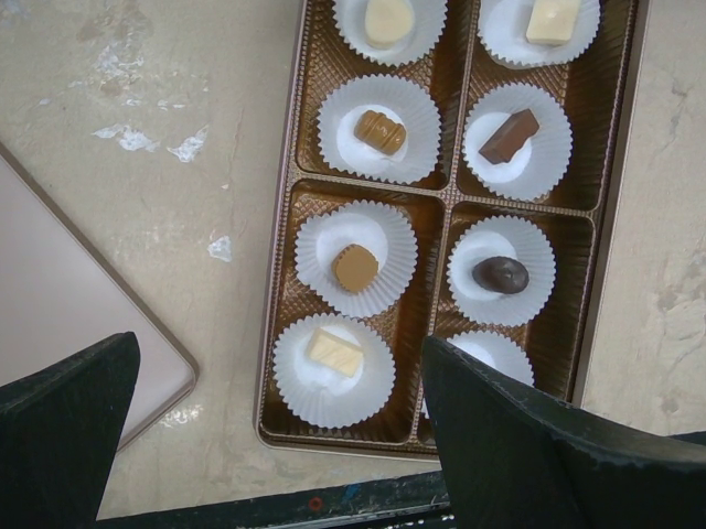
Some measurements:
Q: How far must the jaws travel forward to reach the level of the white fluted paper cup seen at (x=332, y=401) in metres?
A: About 0.063 meters.
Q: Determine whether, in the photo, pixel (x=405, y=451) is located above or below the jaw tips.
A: Below.
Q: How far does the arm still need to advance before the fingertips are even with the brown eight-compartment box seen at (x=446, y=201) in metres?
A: About 0.135 meters.
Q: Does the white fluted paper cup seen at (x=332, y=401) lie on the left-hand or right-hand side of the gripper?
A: Right.
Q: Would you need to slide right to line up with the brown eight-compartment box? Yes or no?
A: Yes.
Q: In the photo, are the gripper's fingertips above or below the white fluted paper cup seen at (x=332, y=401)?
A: Above.
